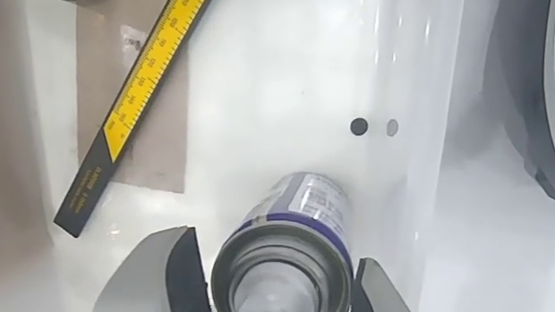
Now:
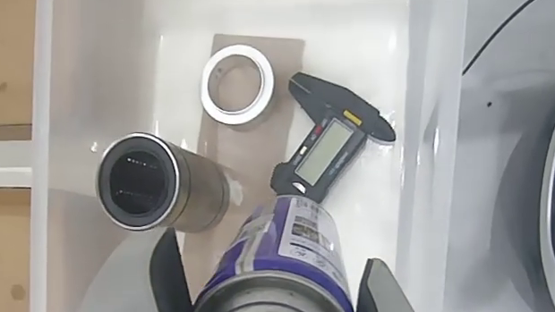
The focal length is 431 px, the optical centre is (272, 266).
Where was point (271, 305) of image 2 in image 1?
moved
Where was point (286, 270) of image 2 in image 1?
moved
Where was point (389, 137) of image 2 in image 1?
out of view
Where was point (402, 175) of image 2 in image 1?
out of view
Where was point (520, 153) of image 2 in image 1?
out of view
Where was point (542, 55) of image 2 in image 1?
out of view
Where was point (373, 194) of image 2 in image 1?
out of view
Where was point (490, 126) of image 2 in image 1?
out of view
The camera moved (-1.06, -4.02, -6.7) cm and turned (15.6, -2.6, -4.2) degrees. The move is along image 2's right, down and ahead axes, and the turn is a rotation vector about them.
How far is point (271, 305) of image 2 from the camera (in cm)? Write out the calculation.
Same point in image 1: it moved, so can't triangulate
Estimated depth ~ 10.7 cm
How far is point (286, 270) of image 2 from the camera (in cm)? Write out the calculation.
Same point in image 1: it moved, so can't triangulate
Estimated depth ~ 11.0 cm
